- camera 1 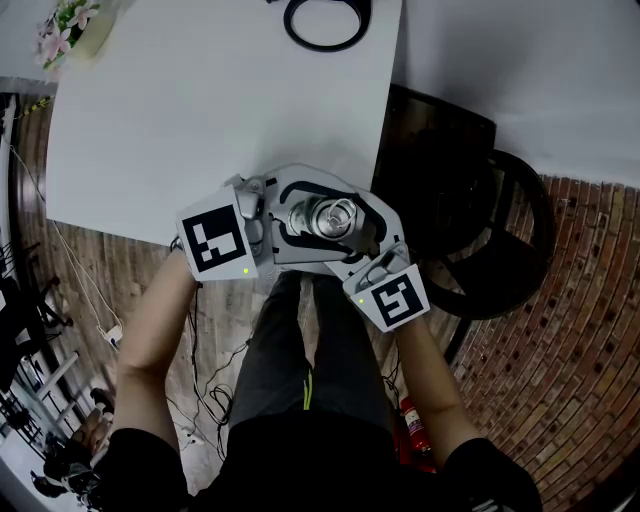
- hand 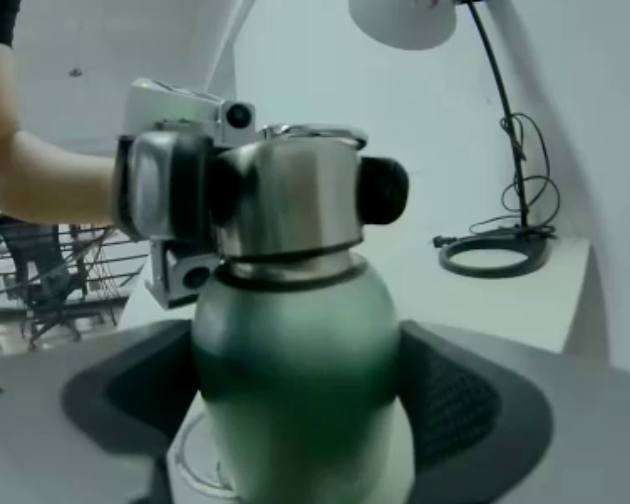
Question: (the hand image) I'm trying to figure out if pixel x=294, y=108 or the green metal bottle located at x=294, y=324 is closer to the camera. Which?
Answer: The green metal bottle located at x=294, y=324.

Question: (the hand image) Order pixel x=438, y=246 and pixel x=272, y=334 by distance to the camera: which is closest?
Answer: Pixel x=272, y=334.

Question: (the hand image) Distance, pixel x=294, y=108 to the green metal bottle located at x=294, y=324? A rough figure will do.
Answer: Approximately 114 cm.

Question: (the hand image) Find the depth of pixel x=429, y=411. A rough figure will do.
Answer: Approximately 9 cm.

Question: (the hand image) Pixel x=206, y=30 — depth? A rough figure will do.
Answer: Approximately 205 cm.

